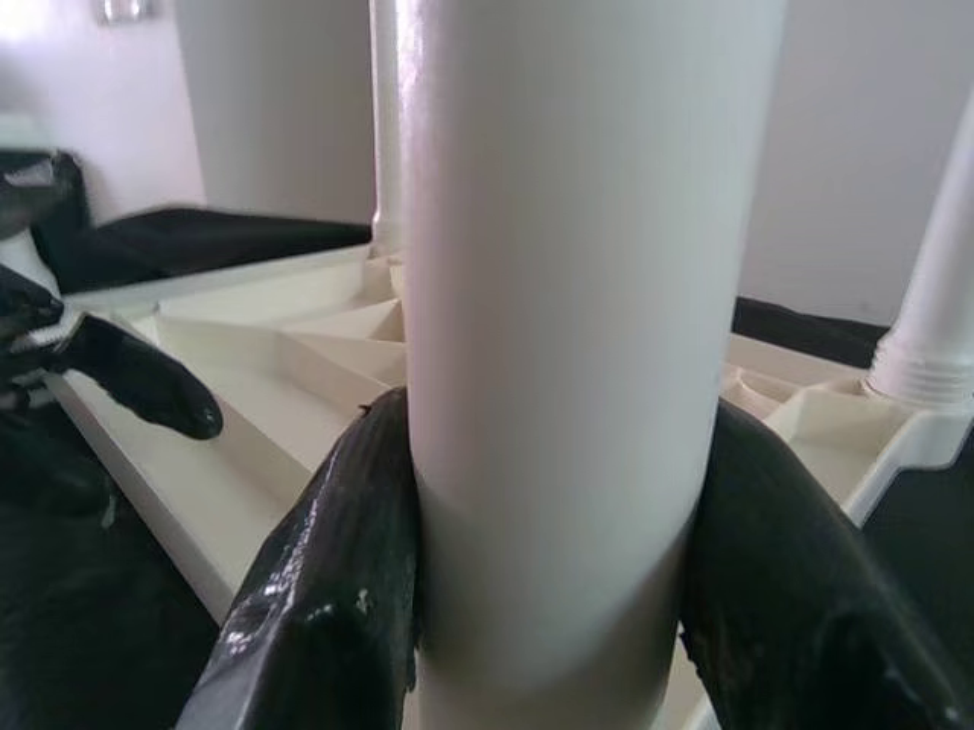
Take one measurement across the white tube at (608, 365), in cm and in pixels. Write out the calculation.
Real size ≈ 3.3 cm
Edges: (410, 365), (719, 365)
Size in pixels = 719 - 410 = 309 px
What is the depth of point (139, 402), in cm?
25.6
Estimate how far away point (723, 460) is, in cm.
6.8
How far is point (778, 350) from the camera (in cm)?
35.1
